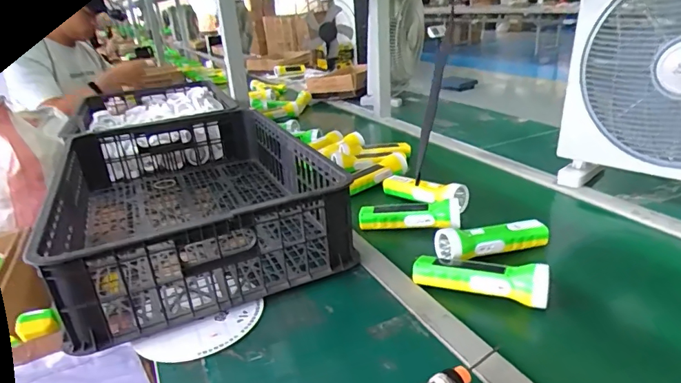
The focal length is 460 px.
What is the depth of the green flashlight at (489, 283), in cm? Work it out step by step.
Endpoints: (411, 276), (549, 286)
True size ≈ 18.3 cm
Size in the image = √((549 - 411)² + (286 - 276)²) = 138 px
Distance = focal length × true size / size in the image = 460 × 18.3 / 138 = 61.0 cm
